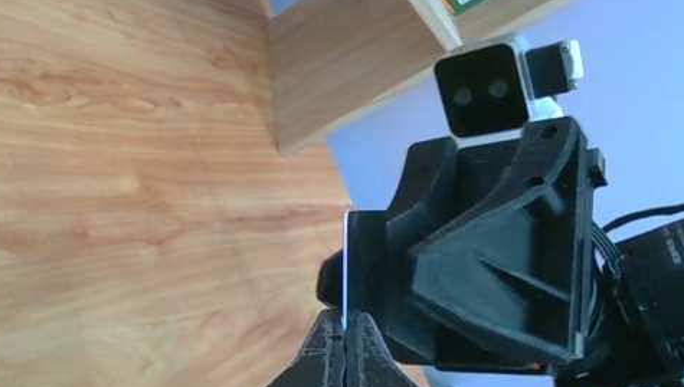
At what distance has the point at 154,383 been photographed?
0.384 m

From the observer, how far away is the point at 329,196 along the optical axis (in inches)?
28.10

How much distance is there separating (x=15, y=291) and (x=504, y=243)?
0.263 m

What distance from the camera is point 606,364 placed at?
31.8 centimetres

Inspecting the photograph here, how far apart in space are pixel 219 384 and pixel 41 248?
15.4cm

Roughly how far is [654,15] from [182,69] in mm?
485

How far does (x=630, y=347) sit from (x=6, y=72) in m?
0.399

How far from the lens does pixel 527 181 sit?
22.7cm

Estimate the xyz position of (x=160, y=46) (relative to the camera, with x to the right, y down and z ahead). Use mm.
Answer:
(-157, -126, 556)

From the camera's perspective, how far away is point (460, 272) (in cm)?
18.8

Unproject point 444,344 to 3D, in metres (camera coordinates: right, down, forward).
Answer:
(0.039, 0.058, 0.234)

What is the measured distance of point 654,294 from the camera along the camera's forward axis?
287 mm

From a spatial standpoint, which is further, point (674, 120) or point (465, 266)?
point (674, 120)

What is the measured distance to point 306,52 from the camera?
701mm

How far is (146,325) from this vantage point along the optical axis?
399 millimetres

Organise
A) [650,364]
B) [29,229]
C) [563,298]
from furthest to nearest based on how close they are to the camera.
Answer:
[29,229]
[650,364]
[563,298]

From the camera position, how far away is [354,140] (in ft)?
2.658

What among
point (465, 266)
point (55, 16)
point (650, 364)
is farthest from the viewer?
point (55, 16)

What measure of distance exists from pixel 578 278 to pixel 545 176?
41 millimetres

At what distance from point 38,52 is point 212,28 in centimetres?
24.4

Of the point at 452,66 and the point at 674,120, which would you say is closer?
the point at 452,66

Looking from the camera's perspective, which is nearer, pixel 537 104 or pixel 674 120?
pixel 537 104

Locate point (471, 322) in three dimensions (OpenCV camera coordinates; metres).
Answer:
(0.039, 0.039, 0.185)
